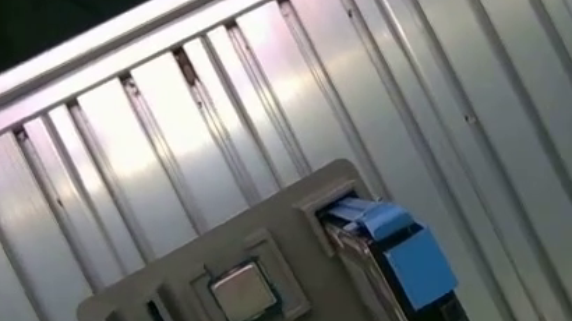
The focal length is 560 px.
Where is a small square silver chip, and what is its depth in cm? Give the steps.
Pixel: (243, 295)
Edge pixels: (231, 271), (256, 318)
Apparent size = √((256 - 231)² + (318 - 271)²) = 53 px
Real size ≈ 3.4 cm
Distance from the camera = focal length × real size / apparent size = 560 × 3.4 / 53 = 35.9 cm
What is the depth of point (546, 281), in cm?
38.0
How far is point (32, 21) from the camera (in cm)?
120.6
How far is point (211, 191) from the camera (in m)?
0.374
